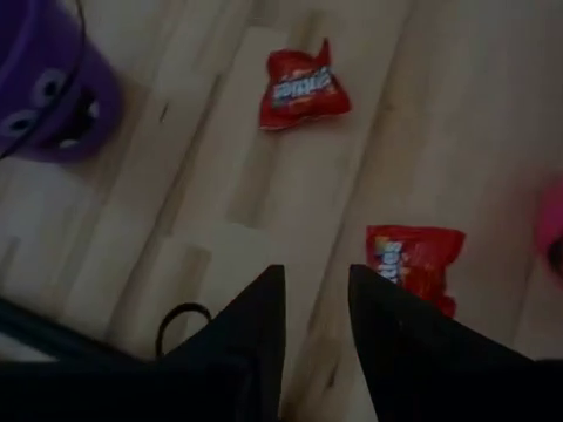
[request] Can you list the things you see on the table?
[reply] Two red packets, a purple bucket, a pink object and a dark bar.
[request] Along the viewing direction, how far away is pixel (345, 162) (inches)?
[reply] Around 12.3 inches
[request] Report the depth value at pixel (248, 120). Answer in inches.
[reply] Around 13.2 inches
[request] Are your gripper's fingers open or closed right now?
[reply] They're open, with a gap between them.
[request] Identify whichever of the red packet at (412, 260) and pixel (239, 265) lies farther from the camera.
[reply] Pixel (239, 265)
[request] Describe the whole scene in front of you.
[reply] I'm looking down at a dimly lit wooden surface with my two dark gripper fingers at the bottom of the view. Two red candy-style packets lie on the wood, one near my right fingertip and the other farther up. A purple bucket with a face on it is at the upper left, and part of something pink shows at the right edge.
